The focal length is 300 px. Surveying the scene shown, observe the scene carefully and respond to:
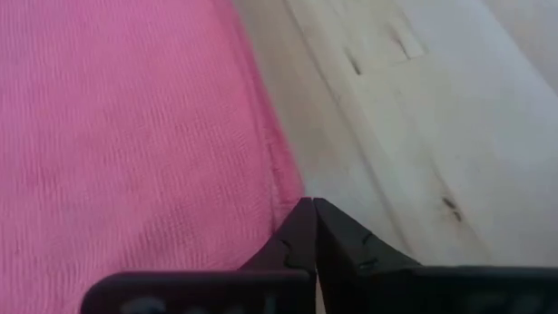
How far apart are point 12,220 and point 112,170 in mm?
39

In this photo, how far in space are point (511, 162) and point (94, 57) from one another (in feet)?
0.62

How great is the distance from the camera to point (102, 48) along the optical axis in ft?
0.45

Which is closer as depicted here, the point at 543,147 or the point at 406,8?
the point at 543,147

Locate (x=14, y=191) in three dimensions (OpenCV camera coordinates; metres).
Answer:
(-0.103, 0.013, 0.115)

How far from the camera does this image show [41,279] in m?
0.10

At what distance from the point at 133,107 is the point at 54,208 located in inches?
1.95

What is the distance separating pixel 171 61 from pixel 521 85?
16.2 cm

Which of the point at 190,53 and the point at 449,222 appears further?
the point at 190,53

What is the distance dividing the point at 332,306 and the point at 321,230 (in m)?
0.02

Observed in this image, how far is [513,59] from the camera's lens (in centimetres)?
13.9

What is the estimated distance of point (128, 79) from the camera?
0.13m

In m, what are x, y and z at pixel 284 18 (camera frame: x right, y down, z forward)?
(0.003, -0.070, 0.148)

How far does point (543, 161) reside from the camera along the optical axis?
12.2 centimetres

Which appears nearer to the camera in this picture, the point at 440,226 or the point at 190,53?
the point at 440,226

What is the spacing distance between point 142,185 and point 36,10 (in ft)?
0.35

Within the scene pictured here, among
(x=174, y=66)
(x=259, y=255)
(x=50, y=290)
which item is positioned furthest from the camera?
(x=174, y=66)

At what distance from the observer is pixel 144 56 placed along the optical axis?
136 mm

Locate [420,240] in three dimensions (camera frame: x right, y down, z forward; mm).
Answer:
(54, 32, 111)

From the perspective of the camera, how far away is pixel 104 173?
11.9 centimetres

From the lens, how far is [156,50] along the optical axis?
13.7 centimetres

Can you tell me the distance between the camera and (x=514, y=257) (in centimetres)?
10.9

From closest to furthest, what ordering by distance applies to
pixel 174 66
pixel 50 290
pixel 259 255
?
pixel 259 255
pixel 50 290
pixel 174 66
